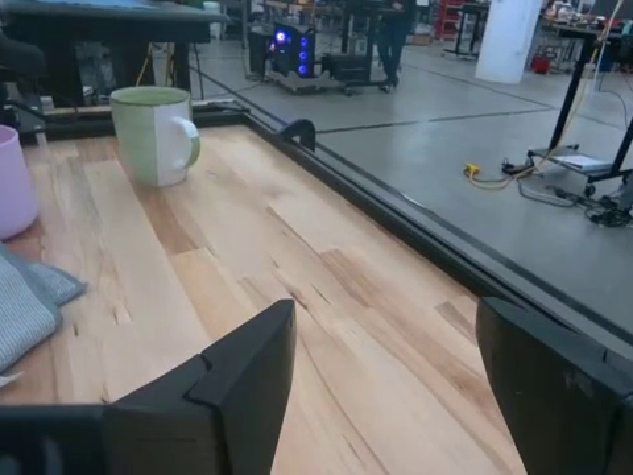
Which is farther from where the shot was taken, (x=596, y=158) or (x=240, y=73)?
(x=240, y=73)

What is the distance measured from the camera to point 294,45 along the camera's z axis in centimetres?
471.2

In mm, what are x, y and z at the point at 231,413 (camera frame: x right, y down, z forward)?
(-13, 26, 65)

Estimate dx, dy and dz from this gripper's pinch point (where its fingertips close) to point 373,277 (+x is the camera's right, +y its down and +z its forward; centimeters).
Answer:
(3.7, 1.9, 29.4)

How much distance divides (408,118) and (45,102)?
3.821 metres

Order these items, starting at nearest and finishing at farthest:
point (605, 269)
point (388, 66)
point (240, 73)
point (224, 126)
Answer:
point (224, 126) → point (605, 269) → point (388, 66) → point (240, 73)

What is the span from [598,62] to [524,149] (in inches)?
42.16

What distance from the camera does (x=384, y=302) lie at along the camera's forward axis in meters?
0.371

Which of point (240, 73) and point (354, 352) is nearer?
point (354, 352)

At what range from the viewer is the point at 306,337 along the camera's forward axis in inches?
13.00

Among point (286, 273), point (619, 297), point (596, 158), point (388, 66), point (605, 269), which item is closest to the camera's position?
point (286, 273)

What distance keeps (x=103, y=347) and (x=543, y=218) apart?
2664 millimetres

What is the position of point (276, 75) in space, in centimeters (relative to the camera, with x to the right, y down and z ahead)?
(-45.8, -187.2, 500.3)

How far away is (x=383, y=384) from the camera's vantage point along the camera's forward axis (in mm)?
294

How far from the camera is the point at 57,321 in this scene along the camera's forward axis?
0.322 m

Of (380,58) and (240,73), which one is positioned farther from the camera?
(240,73)

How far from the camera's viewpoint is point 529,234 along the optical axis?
2.315 m

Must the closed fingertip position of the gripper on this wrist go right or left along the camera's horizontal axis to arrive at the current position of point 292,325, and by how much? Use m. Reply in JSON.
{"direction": "left", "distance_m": 0.023}

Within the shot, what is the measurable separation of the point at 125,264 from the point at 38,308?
0.085 m

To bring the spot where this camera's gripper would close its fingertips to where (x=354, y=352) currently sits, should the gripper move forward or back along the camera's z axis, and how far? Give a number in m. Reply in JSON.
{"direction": "forward", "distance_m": 0.210}

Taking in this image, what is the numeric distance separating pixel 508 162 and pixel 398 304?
10.737ft

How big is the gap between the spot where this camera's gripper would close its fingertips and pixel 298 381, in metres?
0.204

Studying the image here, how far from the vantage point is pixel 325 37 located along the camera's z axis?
520.8cm

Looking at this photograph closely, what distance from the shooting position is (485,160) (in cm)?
329.4

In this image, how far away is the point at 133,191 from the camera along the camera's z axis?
0.530 meters

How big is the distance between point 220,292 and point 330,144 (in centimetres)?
314.6

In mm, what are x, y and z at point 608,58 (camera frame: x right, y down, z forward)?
(1783, -1092, 2478)
